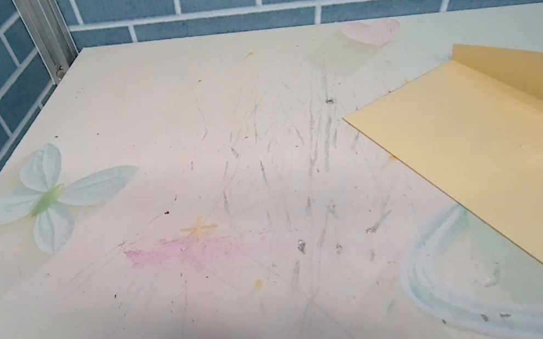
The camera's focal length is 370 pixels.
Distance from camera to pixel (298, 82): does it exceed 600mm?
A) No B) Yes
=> A
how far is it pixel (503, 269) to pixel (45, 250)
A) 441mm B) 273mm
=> B
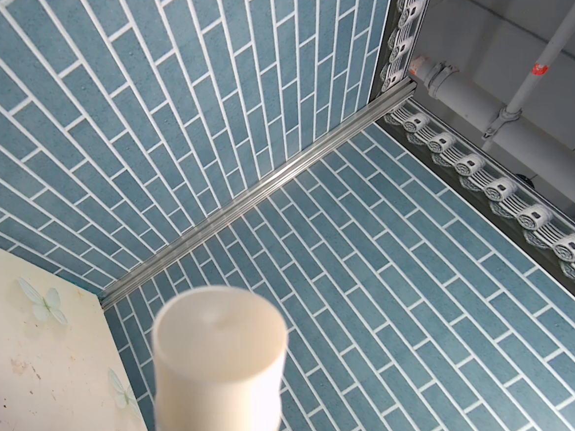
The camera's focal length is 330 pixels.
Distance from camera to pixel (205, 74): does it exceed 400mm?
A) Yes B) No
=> A
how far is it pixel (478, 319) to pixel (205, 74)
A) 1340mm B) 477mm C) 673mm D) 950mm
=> C
